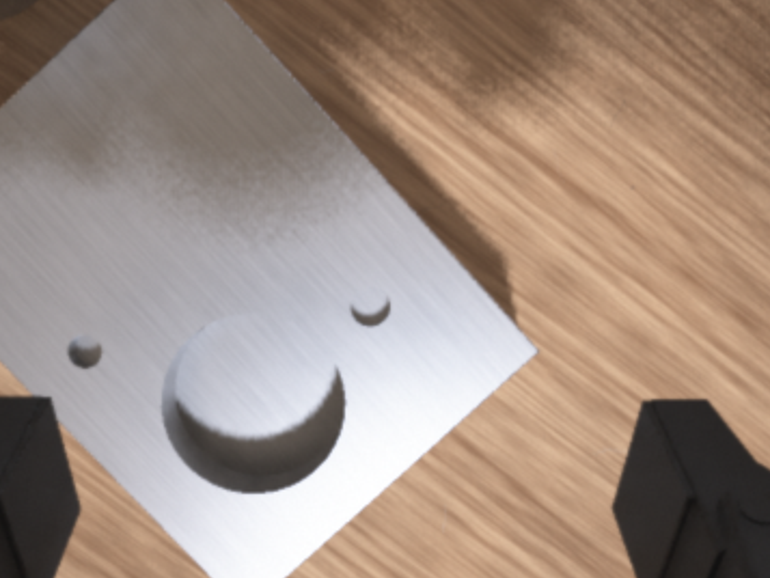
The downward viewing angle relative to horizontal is 84 degrees.
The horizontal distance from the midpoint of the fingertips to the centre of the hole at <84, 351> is 67 mm.
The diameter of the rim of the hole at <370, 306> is 10 mm.
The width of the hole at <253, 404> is 46 mm.
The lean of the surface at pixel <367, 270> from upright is 90 degrees.
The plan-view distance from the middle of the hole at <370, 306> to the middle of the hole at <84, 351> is 71 mm.
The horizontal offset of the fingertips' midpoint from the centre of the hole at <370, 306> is 15 mm.
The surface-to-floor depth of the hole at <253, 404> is 14 mm.
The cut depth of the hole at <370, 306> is 3 mm.
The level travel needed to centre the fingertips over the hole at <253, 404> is 28 mm.
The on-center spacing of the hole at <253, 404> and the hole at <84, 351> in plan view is 43 mm.
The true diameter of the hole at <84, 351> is 8 mm.
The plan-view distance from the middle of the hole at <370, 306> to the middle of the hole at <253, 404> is 38 mm.
